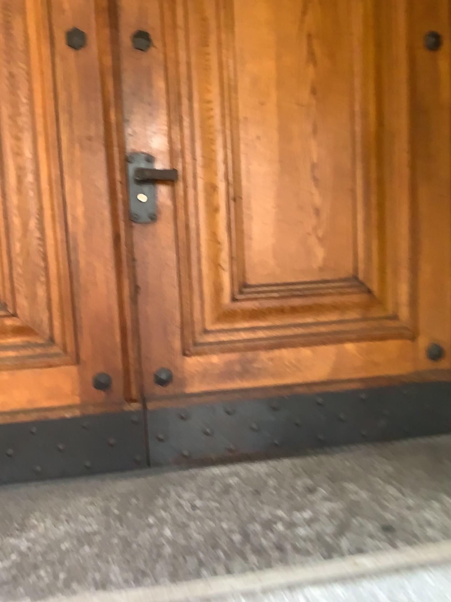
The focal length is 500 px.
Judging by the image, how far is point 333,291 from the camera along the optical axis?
5.80 feet

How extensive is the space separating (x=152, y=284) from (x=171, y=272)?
7cm

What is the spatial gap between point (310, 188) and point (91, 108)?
77 centimetres

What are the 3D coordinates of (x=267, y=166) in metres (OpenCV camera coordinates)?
(0.15, -0.43, 1.69)

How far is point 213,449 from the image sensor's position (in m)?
1.74

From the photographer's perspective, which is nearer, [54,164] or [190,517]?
[190,517]

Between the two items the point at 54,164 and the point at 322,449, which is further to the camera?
the point at 322,449

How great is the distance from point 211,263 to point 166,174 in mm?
331

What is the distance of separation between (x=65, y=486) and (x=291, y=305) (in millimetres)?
950

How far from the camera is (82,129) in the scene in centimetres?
159

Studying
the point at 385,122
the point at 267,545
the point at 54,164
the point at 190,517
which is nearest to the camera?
the point at 267,545

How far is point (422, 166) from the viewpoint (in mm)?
1779

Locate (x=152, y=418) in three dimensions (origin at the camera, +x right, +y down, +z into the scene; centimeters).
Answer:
(-25, 42, 170)

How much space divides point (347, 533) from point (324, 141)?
1.22 meters

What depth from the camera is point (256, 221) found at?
5.59 ft

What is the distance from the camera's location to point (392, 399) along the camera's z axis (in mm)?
1829

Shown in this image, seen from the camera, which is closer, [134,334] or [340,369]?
[134,334]

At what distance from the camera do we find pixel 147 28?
159 centimetres

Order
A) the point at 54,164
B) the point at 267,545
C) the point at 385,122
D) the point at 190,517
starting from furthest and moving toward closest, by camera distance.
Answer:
the point at 385,122
the point at 54,164
the point at 190,517
the point at 267,545

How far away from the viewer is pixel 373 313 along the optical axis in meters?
1.80

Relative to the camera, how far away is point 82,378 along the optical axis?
1668 mm

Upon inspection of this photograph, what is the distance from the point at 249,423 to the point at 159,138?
1017 mm

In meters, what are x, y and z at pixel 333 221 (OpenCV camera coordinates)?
(0.38, -0.26, 1.75)
